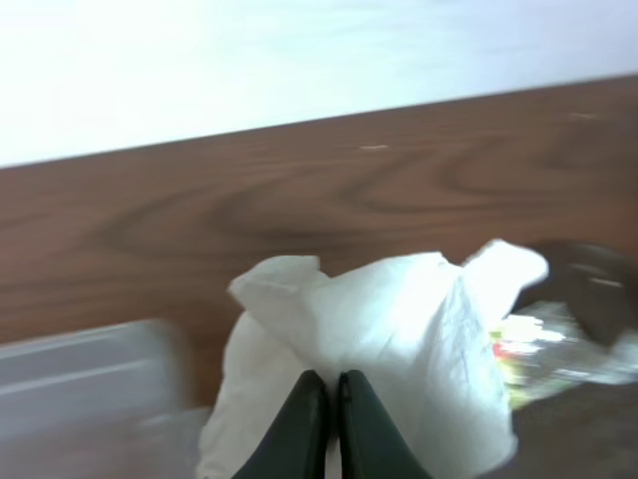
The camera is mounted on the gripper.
Which one is closer up, the surface at [101, 21] or the surface at [105, 173]?
surface at [101, 21]
Tell me how far it is between the surface at [105, 173] and the surface at [101, 21]. Measure in millimeters. Leave out the unit.
125
The surface at [97, 143] is less than 550 mm from camera, true? True or false?
true
